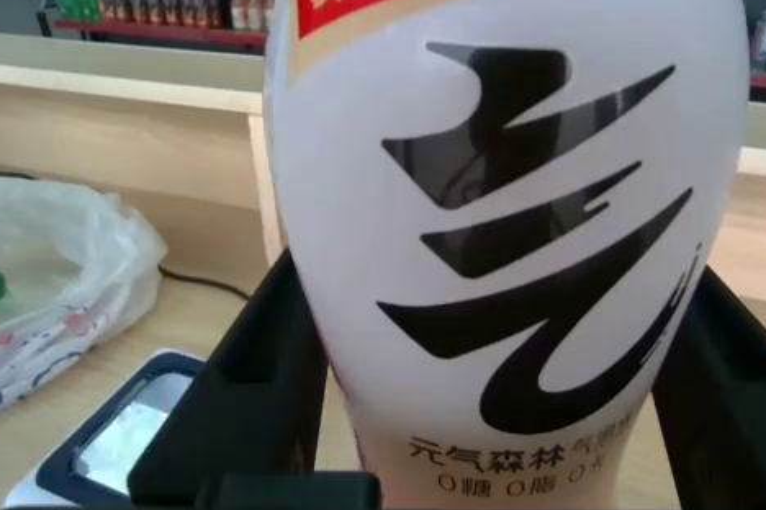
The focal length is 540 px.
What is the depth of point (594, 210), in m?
0.065
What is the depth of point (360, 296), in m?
0.075
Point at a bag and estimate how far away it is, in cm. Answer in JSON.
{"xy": [76, 249], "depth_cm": 46.7}
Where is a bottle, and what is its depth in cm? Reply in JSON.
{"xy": [501, 250], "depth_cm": 6.6}
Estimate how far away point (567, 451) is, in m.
0.087
